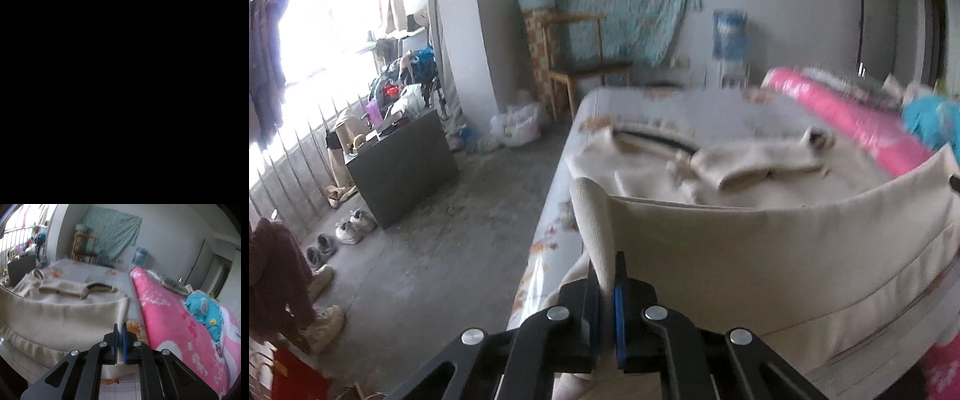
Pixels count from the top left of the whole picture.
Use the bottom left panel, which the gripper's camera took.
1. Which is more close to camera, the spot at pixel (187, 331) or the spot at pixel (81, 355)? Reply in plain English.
Of the two, the spot at pixel (187, 331) and the spot at pixel (81, 355), the one nearest the camera is the spot at pixel (81, 355).
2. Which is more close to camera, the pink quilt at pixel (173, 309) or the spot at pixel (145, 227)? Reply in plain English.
Of the two, the pink quilt at pixel (173, 309) and the spot at pixel (145, 227), the one nearest the camera is the pink quilt at pixel (173, 309).
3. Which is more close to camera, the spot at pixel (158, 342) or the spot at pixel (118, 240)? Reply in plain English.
Of the two, the spot at pixel (158, 342) and the spot at pixel (118, 240), the one nearest the camera is the spot at pixel (158, 342).
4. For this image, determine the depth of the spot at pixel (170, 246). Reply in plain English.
The distance between the lens and the spot at pixel (170, 246) is 1595 millimetres.
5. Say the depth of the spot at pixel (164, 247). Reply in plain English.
The distance from the camera to the spot at pixel (164, 247) is 1625 millimetres.
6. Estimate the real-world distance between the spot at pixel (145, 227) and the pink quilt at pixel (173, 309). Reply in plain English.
The distance separating the spot at pixel (145, 227) and the pink quilt at pixel (173, 309) is roughly 1937 millimetres.
